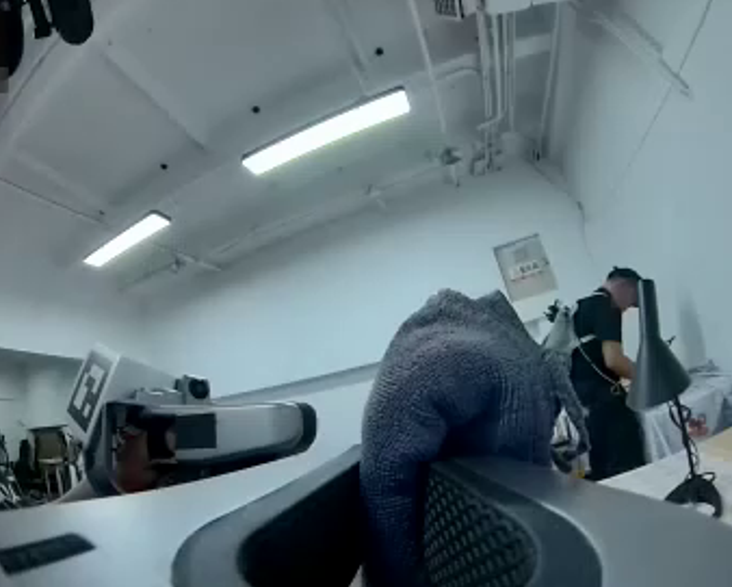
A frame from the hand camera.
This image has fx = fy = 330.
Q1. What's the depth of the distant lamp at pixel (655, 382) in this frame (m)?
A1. 0.489 m.

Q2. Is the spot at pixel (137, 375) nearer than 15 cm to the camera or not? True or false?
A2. False.

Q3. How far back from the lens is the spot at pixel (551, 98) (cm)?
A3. 219.0 cm.

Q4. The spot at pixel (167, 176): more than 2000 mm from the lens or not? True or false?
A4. True.

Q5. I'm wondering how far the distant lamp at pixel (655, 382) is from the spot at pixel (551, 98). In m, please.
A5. 2.640 m.

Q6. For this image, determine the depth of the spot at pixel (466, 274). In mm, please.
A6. 3018 mm.

